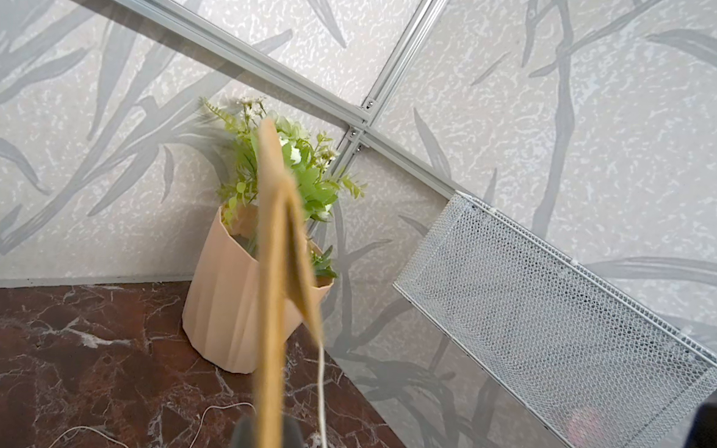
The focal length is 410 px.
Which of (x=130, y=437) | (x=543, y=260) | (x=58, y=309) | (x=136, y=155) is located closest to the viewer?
(x=130, y=437)

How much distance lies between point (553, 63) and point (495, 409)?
1.764 ft

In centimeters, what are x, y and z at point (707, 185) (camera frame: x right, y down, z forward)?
(44.6, -5.1, 65.8)

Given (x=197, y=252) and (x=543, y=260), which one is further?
(x=197, y=252)

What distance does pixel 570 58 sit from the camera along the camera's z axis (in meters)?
0.737

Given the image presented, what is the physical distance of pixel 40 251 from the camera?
0.499 meters

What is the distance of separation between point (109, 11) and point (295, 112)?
35.8cm

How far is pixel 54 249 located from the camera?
1.686 feet

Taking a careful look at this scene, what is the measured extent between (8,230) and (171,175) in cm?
23.5

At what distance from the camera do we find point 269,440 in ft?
0.267

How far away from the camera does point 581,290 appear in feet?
2.185

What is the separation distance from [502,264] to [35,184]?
0.688 metres

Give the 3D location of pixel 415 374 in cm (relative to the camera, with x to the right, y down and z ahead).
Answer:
(9.4, 26.0, 81.7)

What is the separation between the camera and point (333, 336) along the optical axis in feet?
2.967

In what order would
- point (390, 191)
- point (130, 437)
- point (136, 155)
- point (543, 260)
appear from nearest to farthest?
point (130, 437)
point (136, 155)
point (543, 260)
point (390, 191)

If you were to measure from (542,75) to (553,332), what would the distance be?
387 mm

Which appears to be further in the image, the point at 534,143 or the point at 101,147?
the point at 534,143

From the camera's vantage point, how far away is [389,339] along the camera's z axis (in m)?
0.842

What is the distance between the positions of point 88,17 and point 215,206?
0.370 metres

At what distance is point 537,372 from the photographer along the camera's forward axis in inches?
26.58

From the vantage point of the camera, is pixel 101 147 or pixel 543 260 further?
pixel 543 260

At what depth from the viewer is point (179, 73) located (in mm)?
526

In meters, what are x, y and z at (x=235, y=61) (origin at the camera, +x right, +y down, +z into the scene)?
(-0.171, -0.211, 0.535)
